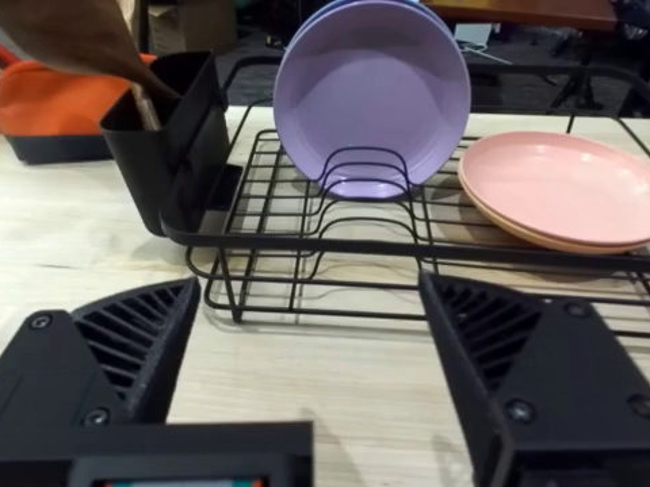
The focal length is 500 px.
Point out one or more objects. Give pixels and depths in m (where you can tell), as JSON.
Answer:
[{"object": "black utensil holder", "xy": [168, 142], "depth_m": 0.332}, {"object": "rack", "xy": [432, 244]}]

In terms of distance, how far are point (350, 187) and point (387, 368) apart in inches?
7.70

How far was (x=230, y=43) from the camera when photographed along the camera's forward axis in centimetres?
317.4

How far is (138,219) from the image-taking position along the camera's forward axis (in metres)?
0.457

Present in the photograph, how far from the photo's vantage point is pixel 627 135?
606 mm

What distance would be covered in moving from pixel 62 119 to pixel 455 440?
48.4 cm

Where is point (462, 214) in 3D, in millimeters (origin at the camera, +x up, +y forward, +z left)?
(28, 476, -130)

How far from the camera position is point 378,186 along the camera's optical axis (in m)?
0.477

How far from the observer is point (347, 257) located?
0.425 metres

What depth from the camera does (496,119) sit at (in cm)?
62.9

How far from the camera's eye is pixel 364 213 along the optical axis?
0.471 metres

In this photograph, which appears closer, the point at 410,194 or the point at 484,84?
the point at 410,194

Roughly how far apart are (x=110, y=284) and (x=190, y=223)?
0.085m

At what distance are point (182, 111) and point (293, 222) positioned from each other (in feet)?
0.487

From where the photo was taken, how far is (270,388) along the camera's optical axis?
1.074 ft

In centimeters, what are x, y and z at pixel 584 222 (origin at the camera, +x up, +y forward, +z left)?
(1.8, 42.5, -21.7)

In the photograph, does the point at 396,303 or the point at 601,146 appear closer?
the point at 396,303
